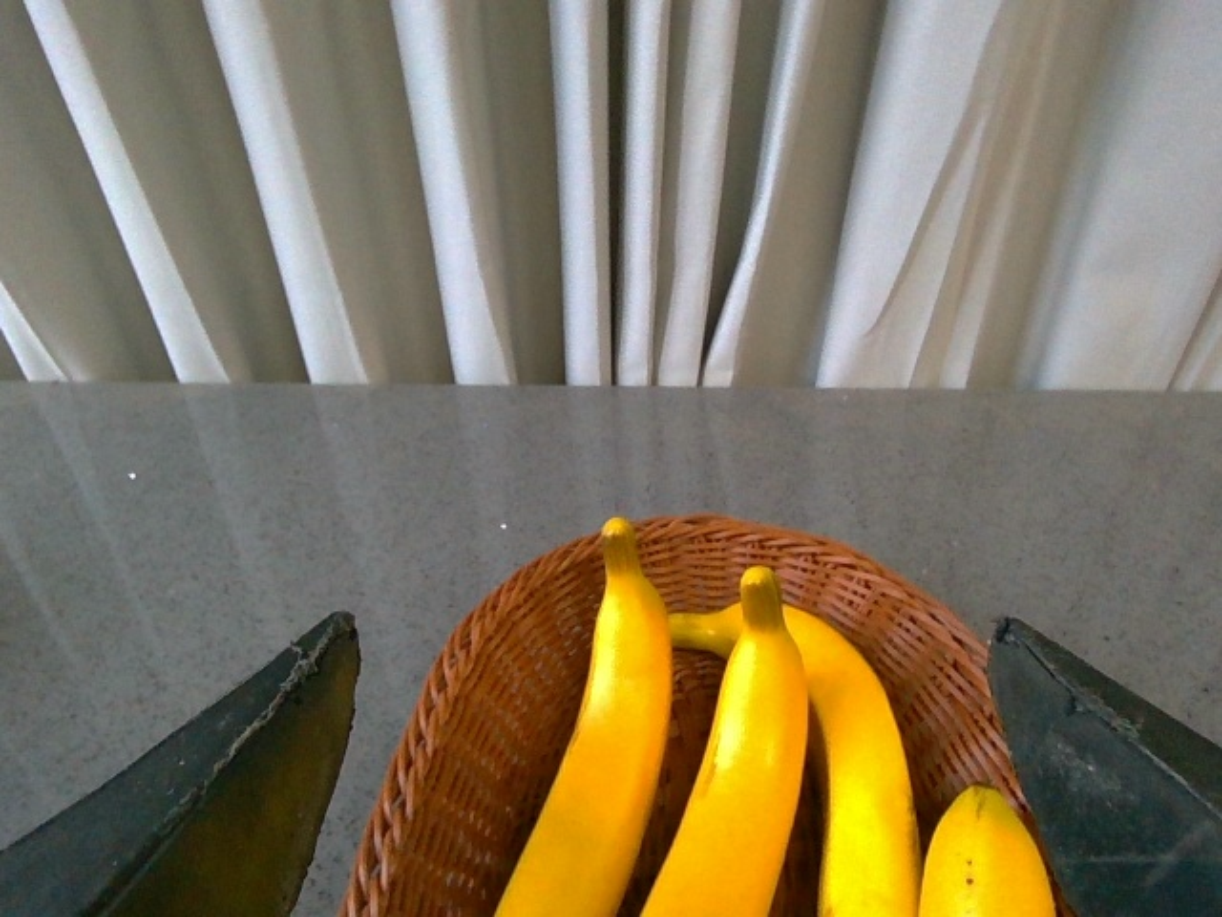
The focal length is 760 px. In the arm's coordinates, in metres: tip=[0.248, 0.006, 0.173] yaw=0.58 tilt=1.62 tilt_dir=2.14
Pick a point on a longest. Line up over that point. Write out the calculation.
Longest: at (606, 746)
Going straight down, the gripper lands: below the picture
Error right in the picture ≈ -0.015 m
Error up in the picture ≈ 0.118 m
Picture right, in the arm's axes = (cos(yaw), sin(yaw)) = (cos(0.58), sin(0.58)) = (0.836, 0.548)
Picture up, in the arm's axes = (-sin(yaw), cos(yaw)) = (-0.548, 0.836)
Move = error right * picture right + error up * picture up = -0.015 * (0.836, 0.548) + 0.118 * (-0.548, 0.836) = (-0.077, 0.090) m
Target = tip + move = (0.248, 0.006) + (-0.077, 0.090) = (0.171, 0.096) m
Distance to move = sqrt((-0.077)^2 + 0.090^2) = 0.118 m
Already lined up (within 0.02 m)? 0.118 >= 0.02, so no
